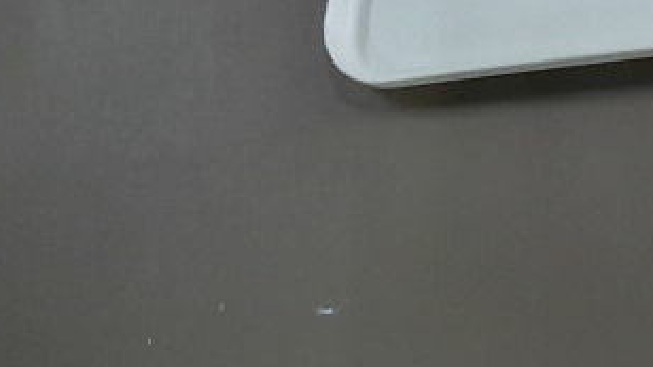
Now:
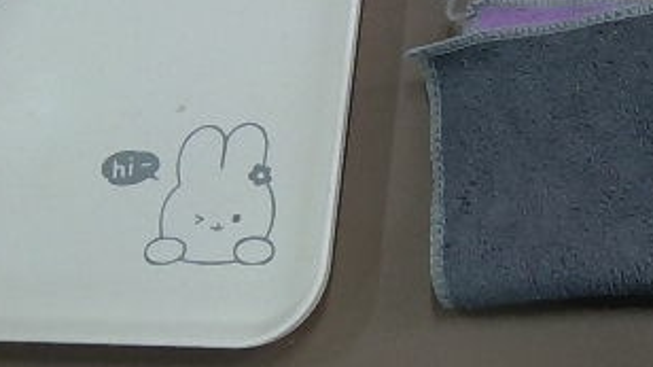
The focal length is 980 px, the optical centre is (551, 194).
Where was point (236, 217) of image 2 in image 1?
out of view
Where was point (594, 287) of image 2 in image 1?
out of view
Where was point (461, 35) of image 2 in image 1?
out of view
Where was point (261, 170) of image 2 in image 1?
out of view
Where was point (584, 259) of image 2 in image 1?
out of view
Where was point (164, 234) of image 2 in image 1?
out of view
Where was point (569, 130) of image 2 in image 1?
out of view
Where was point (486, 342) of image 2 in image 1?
out of view
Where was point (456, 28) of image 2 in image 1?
out of view
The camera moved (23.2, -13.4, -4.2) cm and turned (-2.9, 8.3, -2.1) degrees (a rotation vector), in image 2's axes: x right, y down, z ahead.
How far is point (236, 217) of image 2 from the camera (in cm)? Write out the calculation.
Match in image 1: out of view, so can't triangulate
Depth by eye ≈ 41.4 cm
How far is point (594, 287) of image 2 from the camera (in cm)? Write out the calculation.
Match in image 1: out of view, so can't triangulate
Depth by eye ≈ 36.5 cm
